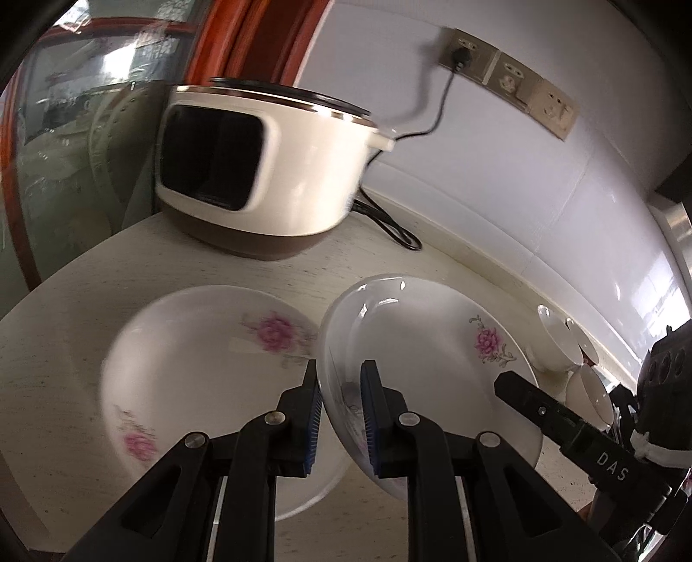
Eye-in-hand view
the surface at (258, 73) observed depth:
32.6 centimetres
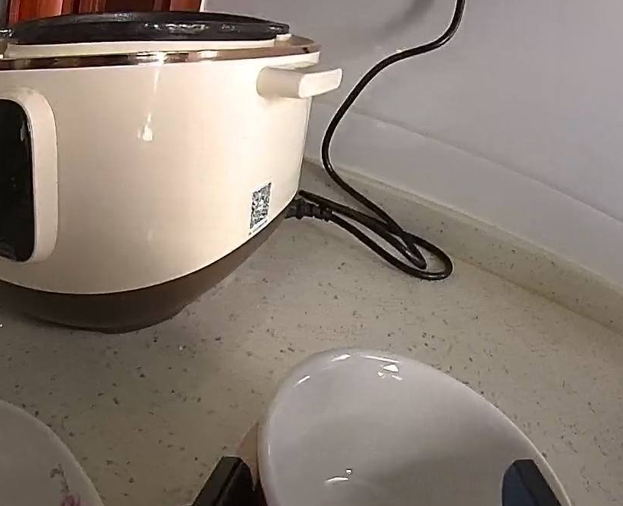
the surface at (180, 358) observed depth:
25.8 centimetres
